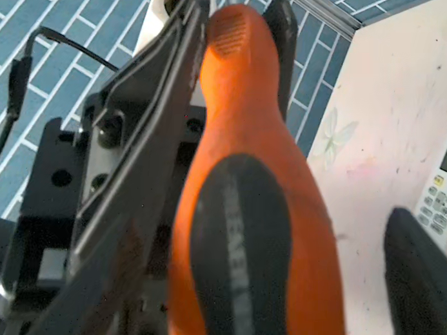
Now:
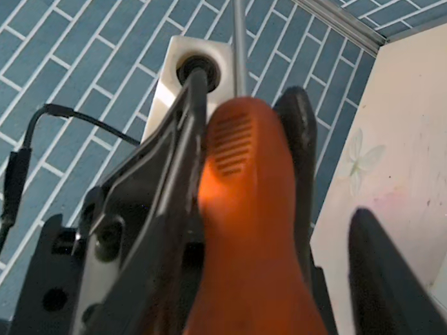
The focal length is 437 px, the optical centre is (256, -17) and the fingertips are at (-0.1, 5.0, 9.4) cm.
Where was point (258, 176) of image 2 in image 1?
[251, 56]
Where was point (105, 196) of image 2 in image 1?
[105, 97]
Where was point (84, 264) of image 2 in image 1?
[89, 149]
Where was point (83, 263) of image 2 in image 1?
[87, 149]
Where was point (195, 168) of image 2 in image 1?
[199, 52]
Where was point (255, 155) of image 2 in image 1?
[248, 41]
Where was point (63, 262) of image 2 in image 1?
[67, 150]
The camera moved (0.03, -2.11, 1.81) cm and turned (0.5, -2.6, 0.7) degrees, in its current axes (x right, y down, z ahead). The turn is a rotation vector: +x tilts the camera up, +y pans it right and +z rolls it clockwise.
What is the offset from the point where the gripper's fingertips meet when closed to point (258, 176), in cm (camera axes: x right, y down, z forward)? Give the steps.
In image 1: (251, 56)
Lens distortion: small
Without the rotation = (251, 56) rotated by (-0.5, 2.6, -0.7) degrees = (272, 60)
Shift in y = 60 - 176 = -116 px
Pixels from centre = 60 - (-17) = 77 px
Depth = (focal length * move down - pixels from centre * move ahead) / shift = (437 * (-2.11) - 77 * 1.81) / (-116) = (-922.07 - 139.37) / (-116) = -1061.44 / (-116) = 9.2 cm
Right of the camera: about 0.1 cm
Down from the camera: about 3.8 cm
From the fingertips = (right, down, depth) - fingertips = (0.1, 3.8, 9.2) - (-0.1, 5.0, 9.4) = (0.2, -1.2, -0.2) cm
If I closed now, would that point be between the fingertips? maybe
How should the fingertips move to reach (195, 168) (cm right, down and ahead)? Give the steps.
In image 1: (199, 52)
Lens distortion: small
Without the rotation = (199, 52) rotated by (-0.5, 2.6, -0.7) degrees = (220, 56)
Shift in y = 56 - 168 = -112 px
Pixels from centre = 56 - (-17) = 73 px
Depth = (focal length * move down - pixels from centre * move ahead) / shift = (437 * (-2.11) - 73 * 1.81) / (-112) = (-922.07 - 132.13) / (-112) = -1054.2 / (-112) = 9.4 cm
Right of the camera: about -1.3 cm
Down from the camera: about 3.7 cm
From the fingertips = (right, down, depth) - fingertips = (-1.3, 3.7, 9.4) - (-0.1, 5.0, 9.4) = (-1.2, -1.3, 0.0) cm
If I closed now, would that point be between the fingertips? maybe
